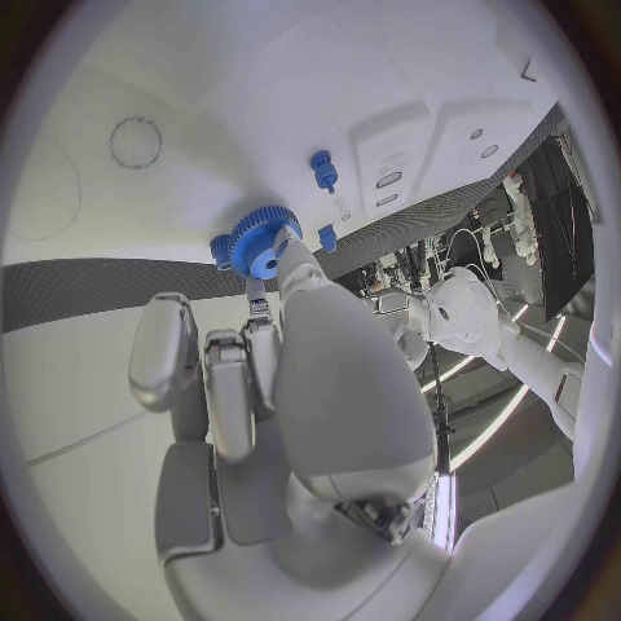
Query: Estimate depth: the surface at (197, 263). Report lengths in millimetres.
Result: Estimated at 161 millimetres.
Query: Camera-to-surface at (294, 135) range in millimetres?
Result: Close to 73 millimetres.
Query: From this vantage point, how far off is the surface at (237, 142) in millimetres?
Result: About 65 millimetres from the camera.
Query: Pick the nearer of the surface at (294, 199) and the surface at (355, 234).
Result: The surface at (294, 199) is closer to the camera.
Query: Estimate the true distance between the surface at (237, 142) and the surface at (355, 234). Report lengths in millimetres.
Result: That's roughly 237 millimetres.
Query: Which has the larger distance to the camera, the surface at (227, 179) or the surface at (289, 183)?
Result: The surface at (289, 183) is farther.
